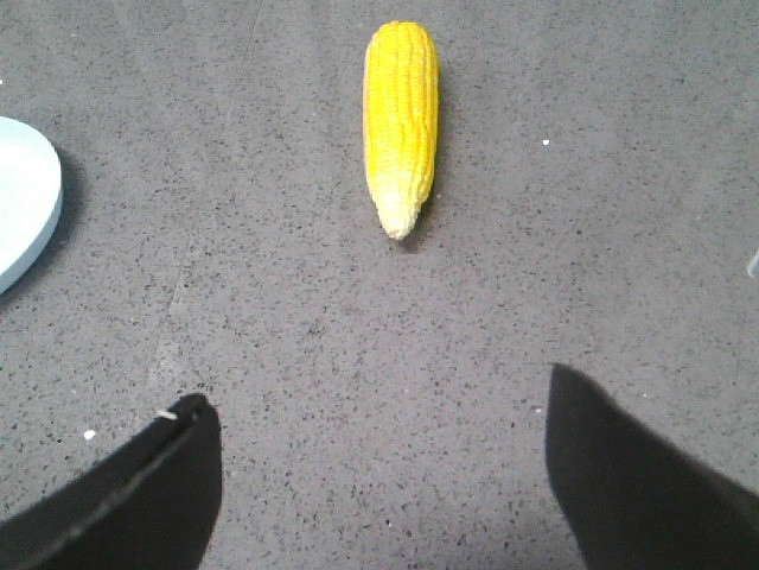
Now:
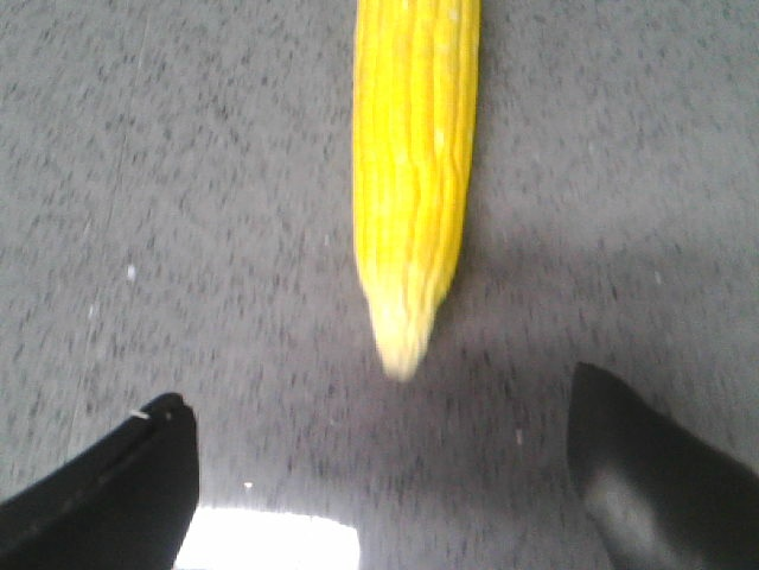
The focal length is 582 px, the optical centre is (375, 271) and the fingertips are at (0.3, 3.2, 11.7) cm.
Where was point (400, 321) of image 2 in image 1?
[396, 202]
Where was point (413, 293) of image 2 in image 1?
[403, 188]
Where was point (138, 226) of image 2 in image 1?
[224, 191]
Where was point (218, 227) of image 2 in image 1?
[276, 190]
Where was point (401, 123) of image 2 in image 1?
[392, 104]
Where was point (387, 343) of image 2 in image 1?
[388, 217]
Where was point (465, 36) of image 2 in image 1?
[429, 73]
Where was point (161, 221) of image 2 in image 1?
[239, 188]
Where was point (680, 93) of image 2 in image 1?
[569, 115]
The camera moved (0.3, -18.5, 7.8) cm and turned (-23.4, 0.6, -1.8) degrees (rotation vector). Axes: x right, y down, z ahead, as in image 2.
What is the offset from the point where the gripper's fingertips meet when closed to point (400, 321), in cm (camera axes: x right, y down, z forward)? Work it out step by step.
In image 1: (396, 202)
Lens distortion: small
With the camera's turn undone = (396, 202) rotated by (23.4, -0.6, 1.8) degrees = (399, -66)
Shift in y = -66 - 321 = -387 px
Pixels from centre = -66 - 271 = -337 px
Depth = (focal length × move down - pixels from centre × move ahead) / shift = (582 × (-18.5) - (-337) × 7.8) / (-387) = (-10767 - (-2628.6)) / (-387) = -8138.4 / (-387) = 21.0 cm
Right of the camera = (x - centre x) × depth / focal length = (400 - 375) × 21.0 / 582 = 0.9 cm
Down from the camera = (y - centre y) × depth / focal length = (321 - 271) × 21.0 / 582 = 1.8 cm
From the fingertips = (right, down, depth) - fingertips = (0.9, 1.8, 21.0) - (0.3, 3.2, 11.7) = (0.6, -1.4, 9.3) cm
Between the fingers? no
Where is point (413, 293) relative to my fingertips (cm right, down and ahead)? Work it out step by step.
In image 1: (403, 188)
Lens distortion: small
With the camera's turn undone = (403, 188) rotated by (23.4, -0.6, 1.8) degrees = (408, -85)
Shift in y = -85 - 293 = -378 px
Pixels from centre = -85 - 271 = -356 px
Depth = (focal length × move down - pixels from centre × move ahead) / shift = (582 × (-18.5) - (-356) × 7.8) / (-378) = (-10767 - (-2776.8)) / (-378) = -7990.2 / (-378) = 21.1 cm
Right of the camera = (x - centre x) × depth / focal length = (413 - 375) × 21.1 / 582 = 1.4 cm
Down from the camera = (y - centre y) × depth / focal length = (293 - 271) × 21.1 / 582 = 0.8 cm
From the fingertips = (right, down, depth) - fingertips = (1.4, 0.8, 21.1) - (0.3, 3.2, 11.7) = (1.1, -2.4, 9.4) cm
Between the fingers? no
